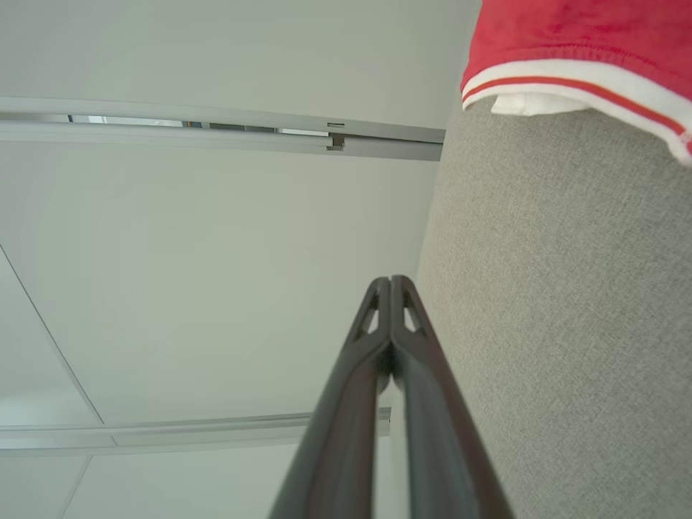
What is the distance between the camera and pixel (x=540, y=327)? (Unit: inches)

8.6 inches.

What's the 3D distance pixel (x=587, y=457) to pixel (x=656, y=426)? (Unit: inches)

2.0 inches.

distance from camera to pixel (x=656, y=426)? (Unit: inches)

5.7 inches.

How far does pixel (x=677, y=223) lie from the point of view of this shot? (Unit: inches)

5.4 inches.

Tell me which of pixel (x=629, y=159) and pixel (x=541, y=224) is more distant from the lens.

Pixel (x=541, y=224).

